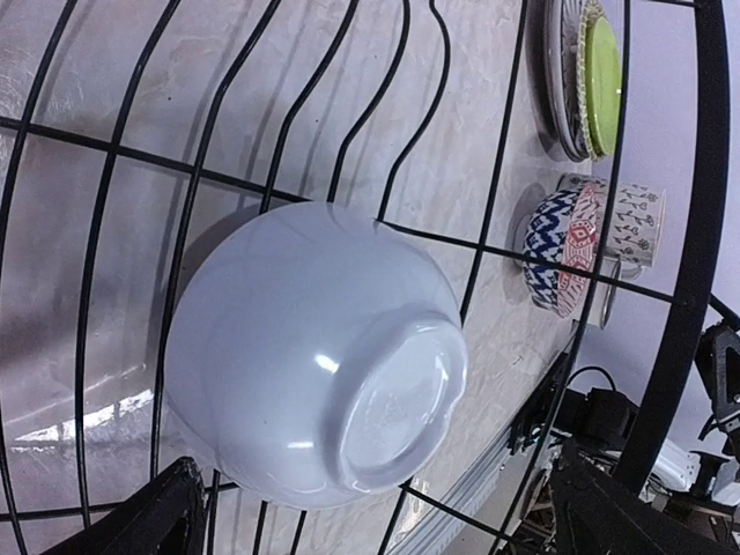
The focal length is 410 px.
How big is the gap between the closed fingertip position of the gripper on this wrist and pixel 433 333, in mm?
44

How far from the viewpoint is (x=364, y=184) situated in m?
0.19

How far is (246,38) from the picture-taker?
0.418 feet

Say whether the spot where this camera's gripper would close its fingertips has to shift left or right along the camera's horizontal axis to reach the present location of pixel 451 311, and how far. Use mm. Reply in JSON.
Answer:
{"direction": "right", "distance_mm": 25}

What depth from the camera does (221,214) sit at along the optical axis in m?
0.14

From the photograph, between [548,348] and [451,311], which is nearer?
[451,311]

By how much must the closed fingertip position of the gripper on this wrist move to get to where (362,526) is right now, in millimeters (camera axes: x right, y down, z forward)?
(-8, 139, 180)

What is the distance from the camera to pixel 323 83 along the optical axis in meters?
0.16

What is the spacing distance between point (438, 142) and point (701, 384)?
65.6 cm

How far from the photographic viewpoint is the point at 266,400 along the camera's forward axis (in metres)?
0.10

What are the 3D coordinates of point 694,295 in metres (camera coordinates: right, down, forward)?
(0.116, 0.006, 0.115)

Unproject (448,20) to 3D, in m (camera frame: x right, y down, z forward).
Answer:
(0.046, -0.154, 0.208)

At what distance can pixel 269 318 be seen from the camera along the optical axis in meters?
0.10

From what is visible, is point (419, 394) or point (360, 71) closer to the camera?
point (419, 394)

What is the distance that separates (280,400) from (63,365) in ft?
0.26

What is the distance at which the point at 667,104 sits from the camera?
0.46m

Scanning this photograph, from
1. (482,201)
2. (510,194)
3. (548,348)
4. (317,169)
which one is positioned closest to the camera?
(317,169)

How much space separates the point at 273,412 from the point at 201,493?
0.107 ft

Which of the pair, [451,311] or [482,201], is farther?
[482,201]

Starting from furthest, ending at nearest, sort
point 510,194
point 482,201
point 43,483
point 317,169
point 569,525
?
point 510,194
point 482,201
point 317,169
point 43,483
point 569,525

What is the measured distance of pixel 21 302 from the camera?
93mm

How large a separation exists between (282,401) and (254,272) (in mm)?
35

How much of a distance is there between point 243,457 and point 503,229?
0.28 metres

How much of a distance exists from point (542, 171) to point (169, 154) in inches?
13.58

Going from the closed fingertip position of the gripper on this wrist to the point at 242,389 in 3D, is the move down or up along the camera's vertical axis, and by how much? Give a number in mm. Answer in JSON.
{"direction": "up", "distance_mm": 23}

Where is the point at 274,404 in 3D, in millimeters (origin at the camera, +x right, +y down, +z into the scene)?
(-24, 31, 97)

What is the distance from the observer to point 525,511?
80.1cm
